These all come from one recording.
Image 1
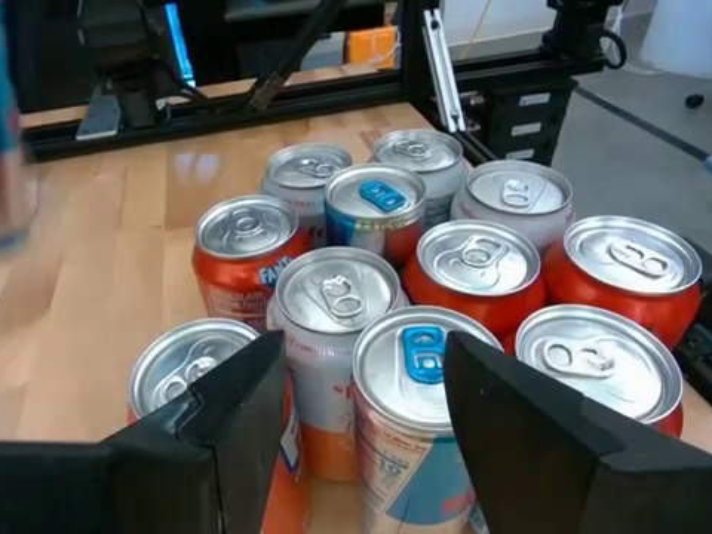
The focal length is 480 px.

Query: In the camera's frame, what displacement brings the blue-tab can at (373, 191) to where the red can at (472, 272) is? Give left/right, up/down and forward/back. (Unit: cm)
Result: right: 4.1; down: 4.1; back: 3.0
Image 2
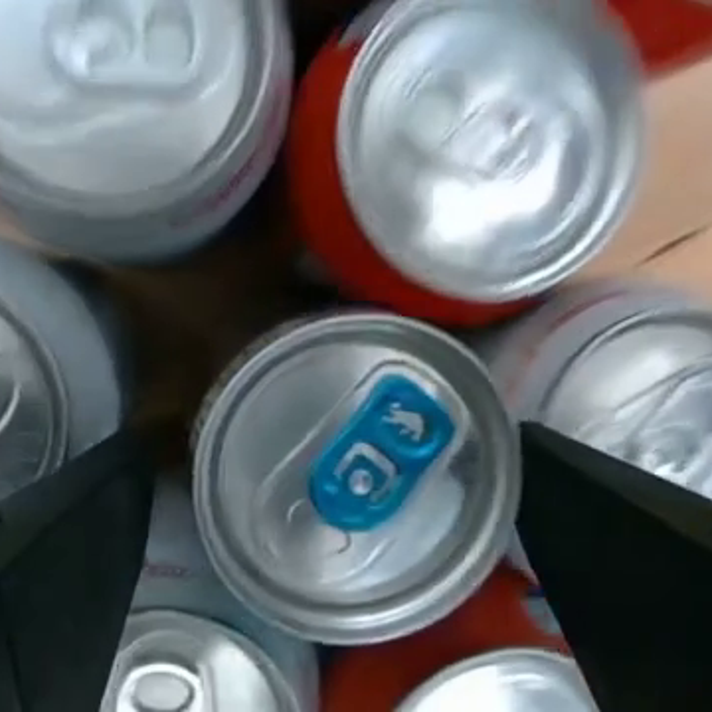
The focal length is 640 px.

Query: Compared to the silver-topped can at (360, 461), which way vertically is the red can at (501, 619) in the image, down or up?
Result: down
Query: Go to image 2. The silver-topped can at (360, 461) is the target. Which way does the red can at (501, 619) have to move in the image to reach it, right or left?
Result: left
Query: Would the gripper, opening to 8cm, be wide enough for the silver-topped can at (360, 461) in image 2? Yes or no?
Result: yes
